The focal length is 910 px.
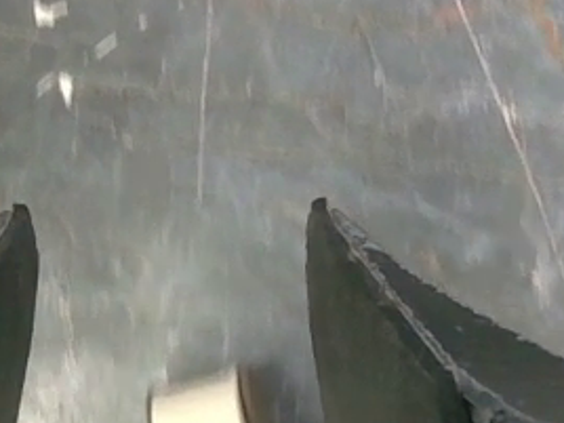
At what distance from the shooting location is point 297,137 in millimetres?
258

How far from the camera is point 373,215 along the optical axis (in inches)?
9.97

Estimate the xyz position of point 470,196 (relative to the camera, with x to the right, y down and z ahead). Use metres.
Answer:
(0.049, -0.005, 0.251)

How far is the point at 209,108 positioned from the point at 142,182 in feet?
0.10

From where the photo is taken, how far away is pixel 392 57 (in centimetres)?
25.8

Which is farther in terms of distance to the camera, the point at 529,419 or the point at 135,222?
the point at 135,222

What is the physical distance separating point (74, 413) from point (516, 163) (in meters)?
0.14

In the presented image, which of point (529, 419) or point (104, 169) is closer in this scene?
point (529, 419)

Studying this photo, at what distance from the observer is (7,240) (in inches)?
4.98

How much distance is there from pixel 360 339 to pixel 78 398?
15.8 centimetres

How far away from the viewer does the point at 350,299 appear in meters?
0.12

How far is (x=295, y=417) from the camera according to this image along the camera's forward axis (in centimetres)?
25.0

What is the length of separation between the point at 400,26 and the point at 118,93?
84mm

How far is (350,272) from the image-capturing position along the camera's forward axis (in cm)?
12.2

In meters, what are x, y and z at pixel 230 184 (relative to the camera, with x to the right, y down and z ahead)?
(-0.015, -0.008, 0.258)

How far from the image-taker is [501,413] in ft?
0.24

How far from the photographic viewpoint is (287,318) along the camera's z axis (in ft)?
0.83

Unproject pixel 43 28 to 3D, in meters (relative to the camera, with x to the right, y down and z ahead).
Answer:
(-0.074, -0.056, 0.270)

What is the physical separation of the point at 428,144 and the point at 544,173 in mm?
31
